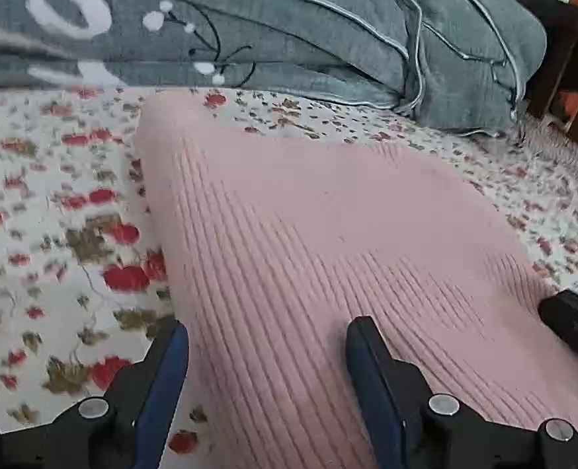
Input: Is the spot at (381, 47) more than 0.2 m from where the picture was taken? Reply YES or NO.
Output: YES
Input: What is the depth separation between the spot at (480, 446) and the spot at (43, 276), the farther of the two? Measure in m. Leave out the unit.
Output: 0.093
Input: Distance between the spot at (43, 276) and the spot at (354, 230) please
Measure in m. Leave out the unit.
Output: 0.144
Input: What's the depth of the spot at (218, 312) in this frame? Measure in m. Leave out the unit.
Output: 0.133
